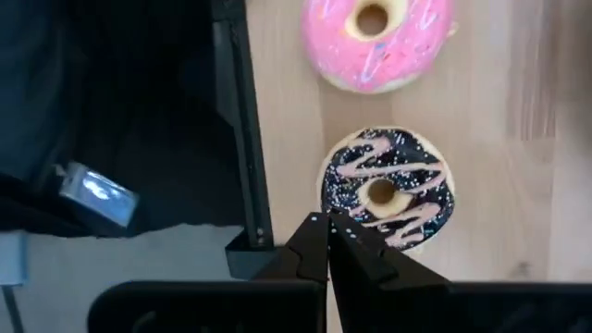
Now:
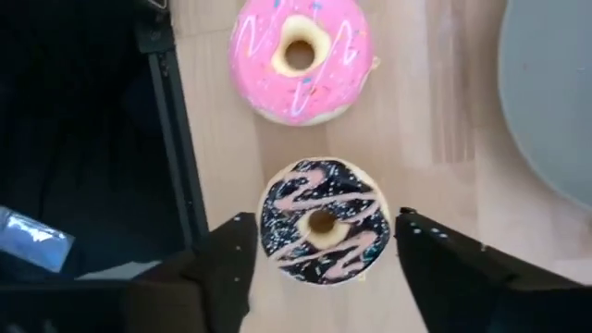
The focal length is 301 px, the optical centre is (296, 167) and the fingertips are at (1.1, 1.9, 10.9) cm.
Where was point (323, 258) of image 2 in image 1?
[382, 227]
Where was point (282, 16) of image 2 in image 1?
out of view
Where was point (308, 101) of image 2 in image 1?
[379, 67]
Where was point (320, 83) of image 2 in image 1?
[393, 49]
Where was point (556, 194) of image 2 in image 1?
out of view
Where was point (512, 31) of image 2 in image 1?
out of view
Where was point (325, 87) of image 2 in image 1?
[398, 53]
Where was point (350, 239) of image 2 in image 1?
[411, 210]
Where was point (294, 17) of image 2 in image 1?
out of view
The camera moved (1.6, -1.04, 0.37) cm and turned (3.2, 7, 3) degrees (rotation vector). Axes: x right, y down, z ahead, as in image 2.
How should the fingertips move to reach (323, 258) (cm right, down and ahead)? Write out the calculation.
Same point in image 1: (382, 227)
Lens distortion: small
Corrected for the turn = (382, 227) rotated by (-3.2, -7, -3) degrees = (348, 239)
Shift in x = 348 − 323 = 25 px
Pixels from centre = 348 − 296 = 52 px
Depth = (focal length × move right − pixels from centre × move ahead) / shift = (301 × 1.6 − 52 × 0.37) / 25 = (481.6 − 19.24) / 25 = 462.36 / 25 = 18.5 cm
Right of the camera = (x − centre x) × depth / focal length = (323 − 296) × 18.5 / 301 = 1.7 cm
Down from the camera = (y − centre y) × depth / focal length = (258 − 167) × 18.5 / 301 = 5.6 cm
From the fingertips = (right, down, depth) − fingertips = (1.7, 5.6, 18.5) − (1.1, 1.9, 10.9) = (0.6, 3.7, 7.6) cm
Between the fingers? no
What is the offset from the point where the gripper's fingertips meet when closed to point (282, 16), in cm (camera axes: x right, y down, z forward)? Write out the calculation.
Same point in image 1: out of view, so can't triangulate
Depth by eye ≈ 16.1 cm
Right of the camera = (x − centre x) × depth / focal length = (282 − 296) × 16.1 / 301 = -0.7 cm
Down from the camera = (y − centre y) × depth / focal length = (16 − 167) × 16.1 / 301 = -8.1 cm
From the fingertips = (right, down, depth) − fingertips = (-0.7, -8.1, 16.1) − (1.1, 1.9, 10.9) = (-1.8, -10.0, 5.2) cm
Between the fingers? no
